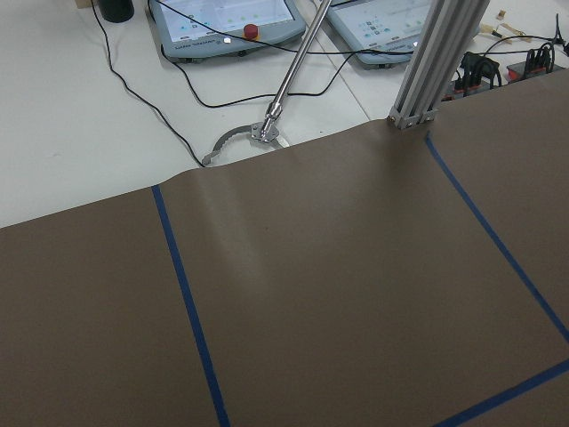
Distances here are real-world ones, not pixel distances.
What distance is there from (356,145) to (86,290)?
410 mm

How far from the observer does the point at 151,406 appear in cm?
42.5

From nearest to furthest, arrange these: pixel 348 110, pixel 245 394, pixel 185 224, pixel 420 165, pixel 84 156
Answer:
1. pixel 245 394
2. pixel 185 224
3. pixel 420 165
4. pixel 84 156
5. pixel 348 110

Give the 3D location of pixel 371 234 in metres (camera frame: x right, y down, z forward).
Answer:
(0.113, 0.024, 0.539)

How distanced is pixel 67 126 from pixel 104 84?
11.9 centimetres

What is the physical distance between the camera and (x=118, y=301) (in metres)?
0.480

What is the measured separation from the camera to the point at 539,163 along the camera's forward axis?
24.14 inches

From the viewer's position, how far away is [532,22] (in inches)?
37.75

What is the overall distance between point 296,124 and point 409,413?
1.697 feet

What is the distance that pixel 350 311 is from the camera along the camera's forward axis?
0.486m

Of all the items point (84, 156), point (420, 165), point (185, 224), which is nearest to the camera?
point (185, 224)

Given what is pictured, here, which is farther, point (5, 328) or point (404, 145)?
point (404, 145)

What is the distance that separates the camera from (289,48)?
867mm

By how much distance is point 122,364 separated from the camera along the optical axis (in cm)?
44.5

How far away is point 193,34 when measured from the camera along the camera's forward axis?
33.04 inches

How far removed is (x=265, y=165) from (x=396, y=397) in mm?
336

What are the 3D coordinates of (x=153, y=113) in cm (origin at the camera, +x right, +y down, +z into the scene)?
(-24.4, -19.0, 76.7)

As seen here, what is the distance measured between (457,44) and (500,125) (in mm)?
196

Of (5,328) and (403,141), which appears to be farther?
(403,141)

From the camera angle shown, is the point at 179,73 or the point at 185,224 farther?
the point at 179,73

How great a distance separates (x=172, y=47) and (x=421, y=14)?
1.772ft

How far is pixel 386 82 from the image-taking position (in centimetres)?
83.4

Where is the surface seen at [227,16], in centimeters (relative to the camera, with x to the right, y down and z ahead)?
(-12.2, -42.1, 87.2)
